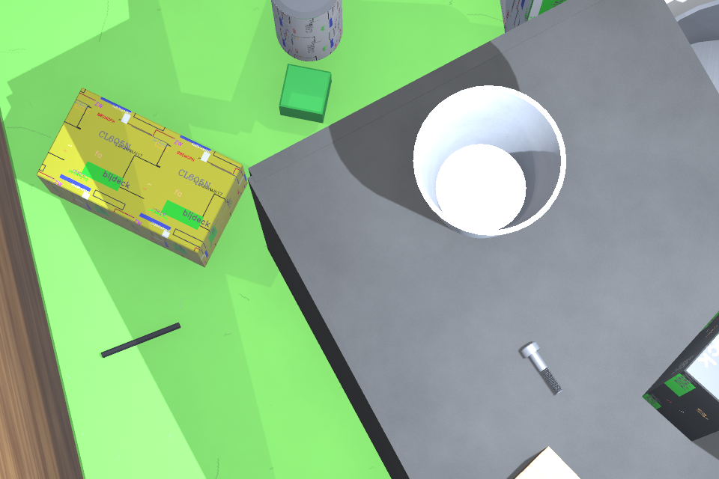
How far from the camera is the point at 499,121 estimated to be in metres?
1.260

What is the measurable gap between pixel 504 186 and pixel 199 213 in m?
0.308

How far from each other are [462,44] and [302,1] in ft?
0.597

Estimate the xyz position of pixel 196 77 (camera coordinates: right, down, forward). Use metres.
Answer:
(-0.129, -0.129, 1.614)

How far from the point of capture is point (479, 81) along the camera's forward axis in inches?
51.67

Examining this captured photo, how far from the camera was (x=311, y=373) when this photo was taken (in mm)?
1576

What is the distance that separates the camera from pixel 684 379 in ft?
3.716

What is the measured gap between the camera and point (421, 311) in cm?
128.9

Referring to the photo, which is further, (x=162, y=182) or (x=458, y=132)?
(x=162, y=182)

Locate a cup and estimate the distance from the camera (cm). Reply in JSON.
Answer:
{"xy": [489, 161], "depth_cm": 130.0}

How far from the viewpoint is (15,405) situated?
1.464 meters

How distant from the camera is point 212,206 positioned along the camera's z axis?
152.1cm

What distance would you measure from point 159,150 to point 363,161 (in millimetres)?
272

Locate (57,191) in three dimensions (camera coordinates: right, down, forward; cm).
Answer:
(-23.3, -3.7, 156.6)

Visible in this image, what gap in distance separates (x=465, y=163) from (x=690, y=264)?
157 mm

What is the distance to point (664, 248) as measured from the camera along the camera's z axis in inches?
50.98

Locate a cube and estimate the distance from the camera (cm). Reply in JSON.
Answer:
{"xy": [305, 93], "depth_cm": 157.7}

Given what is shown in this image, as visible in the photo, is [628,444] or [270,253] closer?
[628,444]

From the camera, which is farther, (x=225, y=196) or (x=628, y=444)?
(x=225, y=196)
